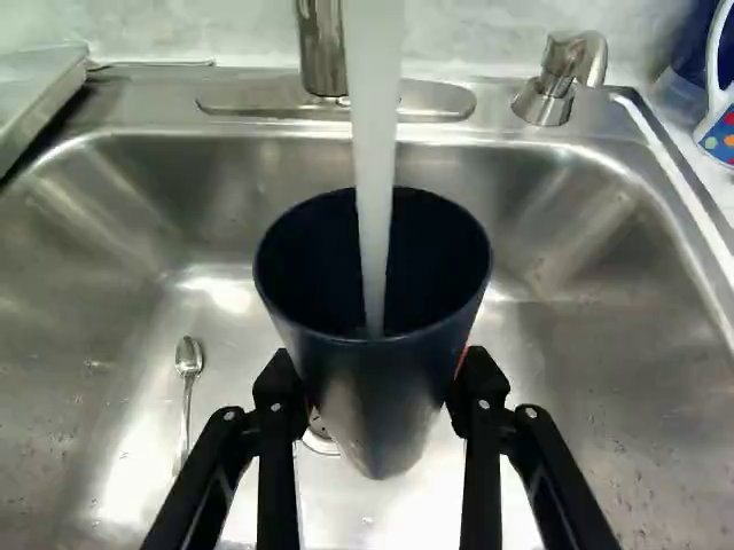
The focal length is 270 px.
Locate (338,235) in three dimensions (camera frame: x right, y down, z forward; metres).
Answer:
(-0.020, -0.027, 0.141)

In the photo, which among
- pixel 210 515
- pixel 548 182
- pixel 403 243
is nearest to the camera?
pixel 210 515

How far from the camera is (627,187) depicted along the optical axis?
22.6 centimetres

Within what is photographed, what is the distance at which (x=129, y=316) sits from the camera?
32.2 cm

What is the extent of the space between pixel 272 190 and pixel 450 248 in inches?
9.35

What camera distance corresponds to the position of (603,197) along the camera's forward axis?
0.788 ft

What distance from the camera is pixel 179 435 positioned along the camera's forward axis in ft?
1.053

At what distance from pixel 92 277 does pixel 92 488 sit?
229 mm

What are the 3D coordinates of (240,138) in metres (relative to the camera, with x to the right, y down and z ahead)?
(-0.125, -0.136, 0.246)

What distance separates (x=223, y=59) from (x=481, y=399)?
40.5cm

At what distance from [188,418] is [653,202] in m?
0.519

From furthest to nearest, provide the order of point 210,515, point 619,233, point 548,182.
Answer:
point 548,182 → point 619,233 → point 210,515

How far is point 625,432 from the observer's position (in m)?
0.223

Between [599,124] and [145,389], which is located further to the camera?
[145,389]

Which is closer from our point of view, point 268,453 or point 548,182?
point 268,453

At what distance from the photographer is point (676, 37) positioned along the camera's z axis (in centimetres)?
25.5

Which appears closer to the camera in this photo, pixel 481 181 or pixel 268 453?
pixel 268 453

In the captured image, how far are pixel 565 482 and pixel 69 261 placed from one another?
1.330 feet

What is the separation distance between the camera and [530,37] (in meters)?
0.269

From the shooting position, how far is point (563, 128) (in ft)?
0.819

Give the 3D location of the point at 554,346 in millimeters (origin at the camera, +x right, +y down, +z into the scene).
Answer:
(206, 69, 318)

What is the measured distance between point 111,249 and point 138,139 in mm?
125

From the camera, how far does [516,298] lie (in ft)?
1.197
